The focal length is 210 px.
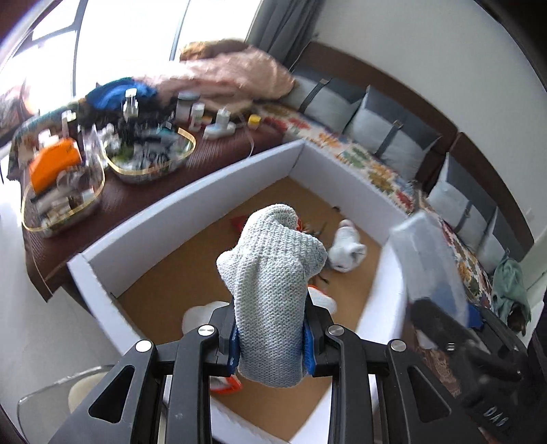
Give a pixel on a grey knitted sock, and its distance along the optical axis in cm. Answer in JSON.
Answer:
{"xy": [269, 287], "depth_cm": 8.5}

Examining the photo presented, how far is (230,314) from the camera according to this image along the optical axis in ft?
0.29

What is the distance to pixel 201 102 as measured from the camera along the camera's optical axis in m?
0.66

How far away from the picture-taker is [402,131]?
3.260ft

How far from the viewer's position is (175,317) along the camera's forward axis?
232 mm

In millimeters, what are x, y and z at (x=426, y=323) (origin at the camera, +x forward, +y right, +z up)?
(88, 90, -49)

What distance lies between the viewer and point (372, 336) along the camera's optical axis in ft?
0.78

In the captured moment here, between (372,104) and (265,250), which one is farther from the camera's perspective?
(372,104)

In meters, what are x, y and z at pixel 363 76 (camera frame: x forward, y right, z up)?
(1.039, 0.665, 1.122)

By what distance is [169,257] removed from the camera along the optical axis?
0.28 metres

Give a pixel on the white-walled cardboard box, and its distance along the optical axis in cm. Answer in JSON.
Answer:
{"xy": [191, 208], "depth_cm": 25.8}

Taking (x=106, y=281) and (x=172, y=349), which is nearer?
(x=172, y=349)

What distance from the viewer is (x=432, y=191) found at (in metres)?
1.06

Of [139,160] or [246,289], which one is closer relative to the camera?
[246,289]

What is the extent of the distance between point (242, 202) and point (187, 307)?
217 mm

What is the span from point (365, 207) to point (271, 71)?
112.3 cm

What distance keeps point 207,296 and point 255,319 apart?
0.20m

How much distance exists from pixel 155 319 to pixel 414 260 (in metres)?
0.27

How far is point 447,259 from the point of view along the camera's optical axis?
0.296 ft
